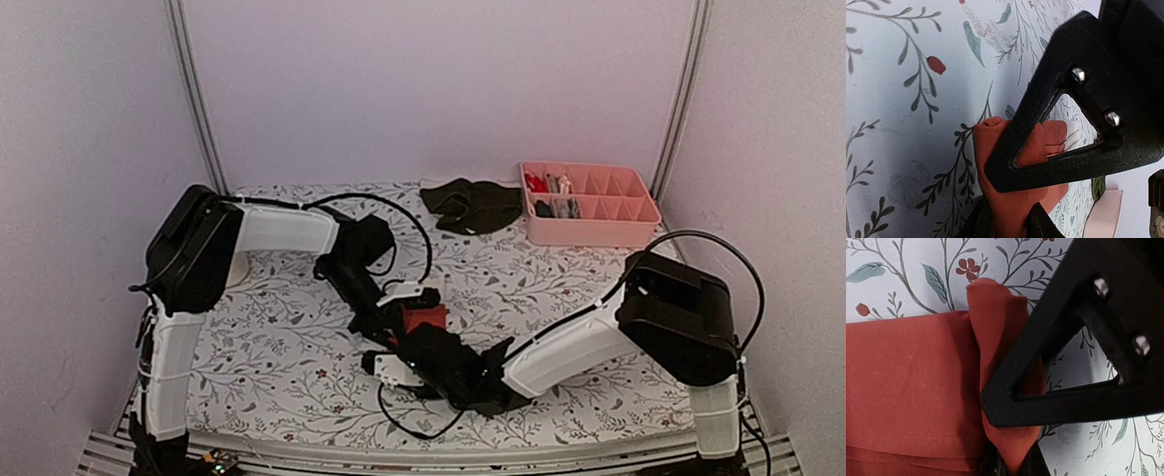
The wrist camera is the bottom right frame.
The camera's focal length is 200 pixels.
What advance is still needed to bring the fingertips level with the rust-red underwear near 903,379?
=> Something like 7 mm.
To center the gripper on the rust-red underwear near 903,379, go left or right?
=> Hmm, left.
